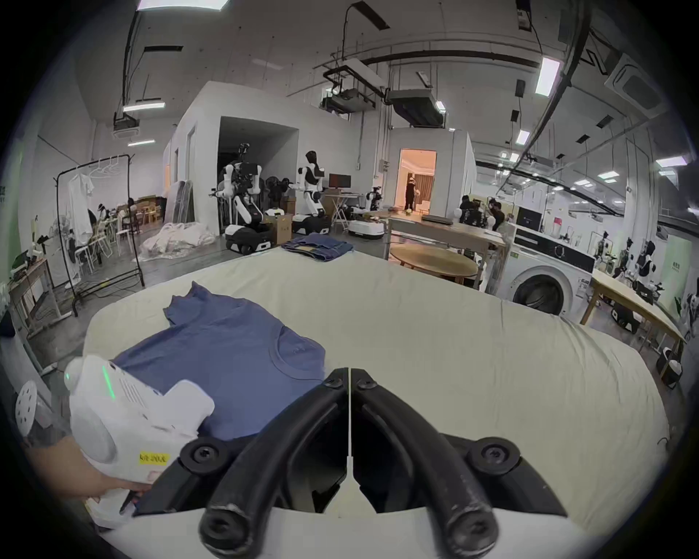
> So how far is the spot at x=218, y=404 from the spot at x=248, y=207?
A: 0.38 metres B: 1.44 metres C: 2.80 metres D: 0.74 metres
C
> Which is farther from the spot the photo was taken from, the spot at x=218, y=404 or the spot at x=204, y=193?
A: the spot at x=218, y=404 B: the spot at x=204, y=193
B
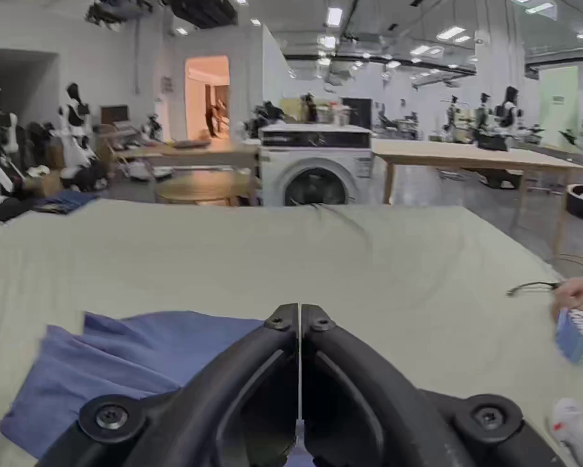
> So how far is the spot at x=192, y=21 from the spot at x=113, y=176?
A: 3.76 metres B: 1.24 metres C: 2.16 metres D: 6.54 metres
A
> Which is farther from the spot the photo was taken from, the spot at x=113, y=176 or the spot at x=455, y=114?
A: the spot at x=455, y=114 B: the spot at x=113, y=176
A
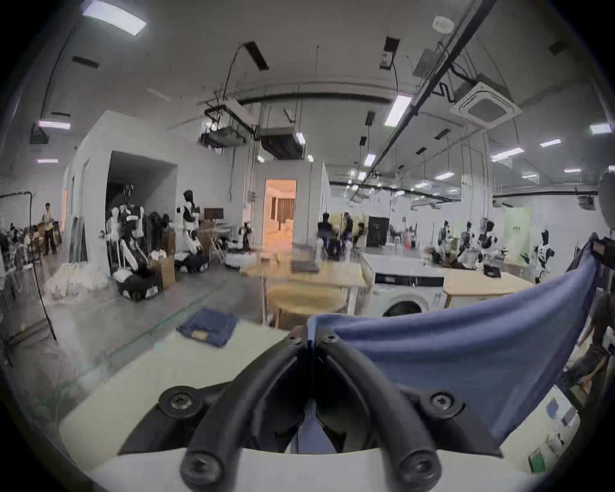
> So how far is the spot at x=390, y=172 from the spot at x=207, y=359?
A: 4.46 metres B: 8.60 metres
B
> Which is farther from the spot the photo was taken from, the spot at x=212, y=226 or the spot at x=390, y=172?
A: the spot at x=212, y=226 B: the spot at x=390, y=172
B
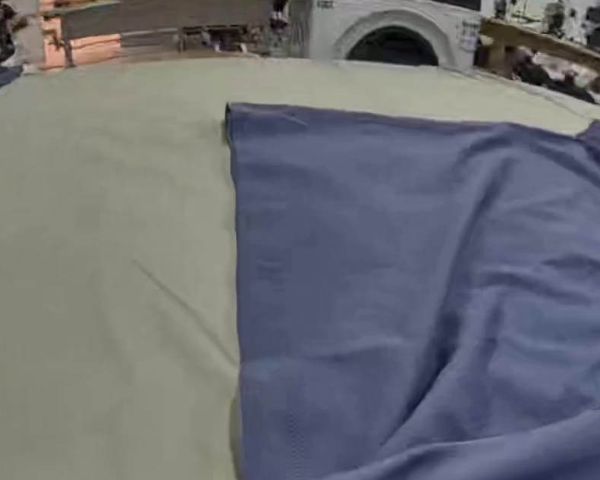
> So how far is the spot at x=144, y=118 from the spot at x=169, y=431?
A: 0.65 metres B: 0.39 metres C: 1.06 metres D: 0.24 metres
B
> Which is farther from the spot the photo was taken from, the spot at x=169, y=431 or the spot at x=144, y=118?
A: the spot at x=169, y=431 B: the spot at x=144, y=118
B
